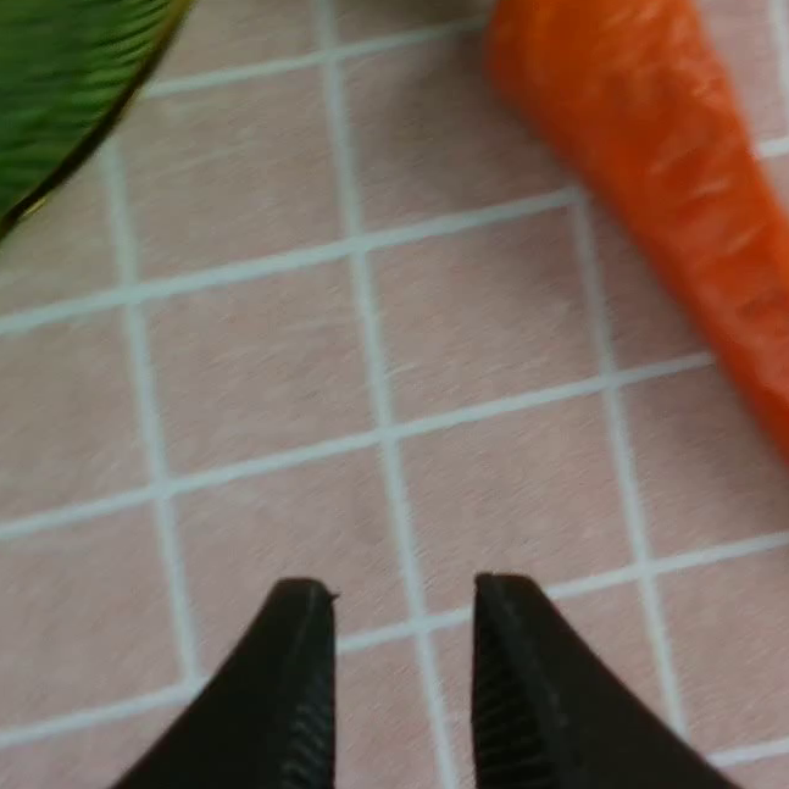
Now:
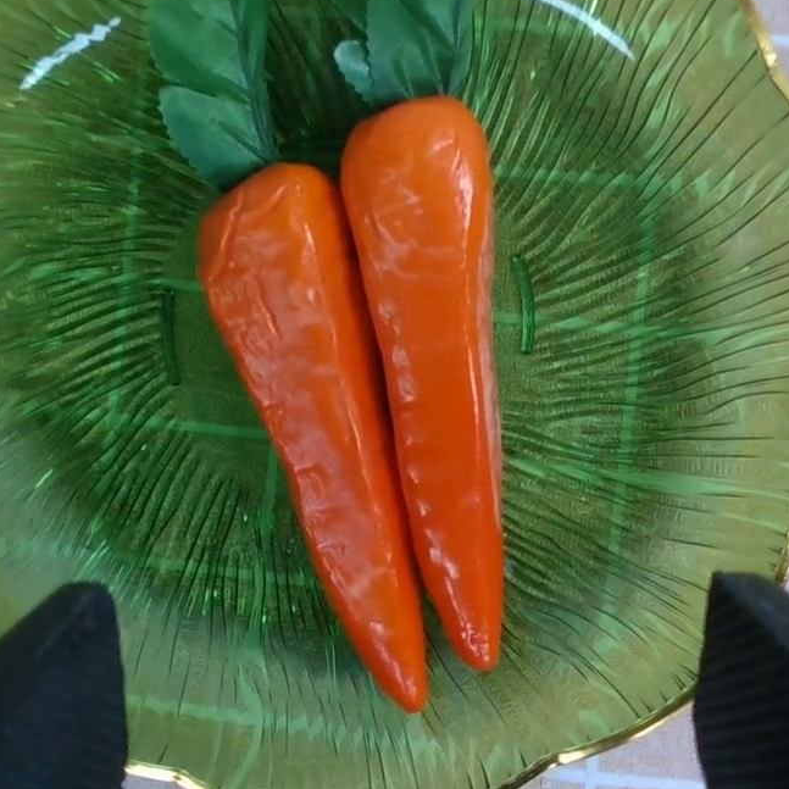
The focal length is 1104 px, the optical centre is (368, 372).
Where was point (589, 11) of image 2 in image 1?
out of view
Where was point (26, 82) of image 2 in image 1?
out of view
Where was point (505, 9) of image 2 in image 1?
out of view
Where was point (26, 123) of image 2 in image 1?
out of view
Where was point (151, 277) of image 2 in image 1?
out of view
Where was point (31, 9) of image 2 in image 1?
out of view
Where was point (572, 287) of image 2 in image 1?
out of view
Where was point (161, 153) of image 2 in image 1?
out of view
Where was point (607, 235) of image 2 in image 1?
out of view
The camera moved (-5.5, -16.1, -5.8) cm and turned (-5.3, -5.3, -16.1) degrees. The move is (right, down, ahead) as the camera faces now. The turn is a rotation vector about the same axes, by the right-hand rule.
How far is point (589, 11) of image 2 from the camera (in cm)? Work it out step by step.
In image 1: out of view, so can't triangulate
Estimated depth ≈ 27.6 cm
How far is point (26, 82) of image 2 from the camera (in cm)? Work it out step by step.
In image 1: out of view, so can't triangulate
Estimated depth ≈ 28.9 cm
